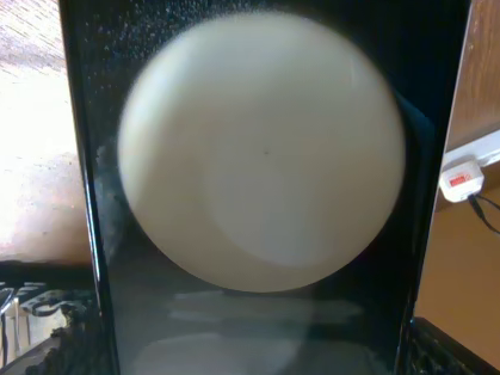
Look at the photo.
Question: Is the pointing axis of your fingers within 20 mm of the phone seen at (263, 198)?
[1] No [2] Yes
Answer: [1]

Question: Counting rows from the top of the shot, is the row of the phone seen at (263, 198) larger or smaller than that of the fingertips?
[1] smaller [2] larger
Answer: [1]

